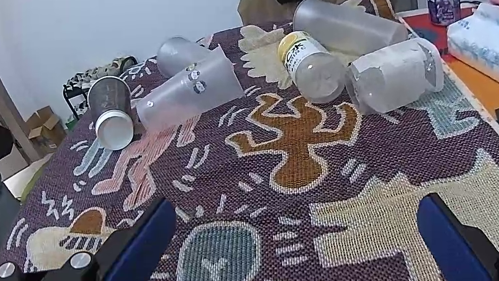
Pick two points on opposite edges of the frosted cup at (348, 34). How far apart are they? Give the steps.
True size ≈ 7.8 cm
Opposite edges: (345, 53), (355, 6)
Size in the image = √((355 - 345)² + (53 - 6)²) = 48 px
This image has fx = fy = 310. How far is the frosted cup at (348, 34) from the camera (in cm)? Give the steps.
Distance from the camera = focal length × true size / size in the image = 310 × 7.8 / 48 = 50.4 cm
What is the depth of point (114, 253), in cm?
7.0
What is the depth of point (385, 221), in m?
0.227
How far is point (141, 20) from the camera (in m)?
1.773
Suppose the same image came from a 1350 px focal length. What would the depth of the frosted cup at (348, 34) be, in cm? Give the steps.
Distance from the camera = focal length × true size / size in the image = 1350 × 7.8 / 48 = 219.4 cm
